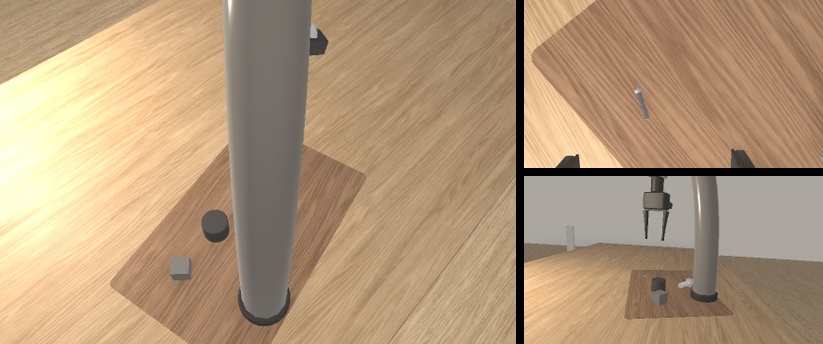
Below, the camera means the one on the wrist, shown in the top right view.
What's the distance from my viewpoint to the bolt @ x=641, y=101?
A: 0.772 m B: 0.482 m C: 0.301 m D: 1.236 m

C: 0.301 m

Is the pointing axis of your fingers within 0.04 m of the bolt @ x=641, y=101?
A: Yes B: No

A: Yes

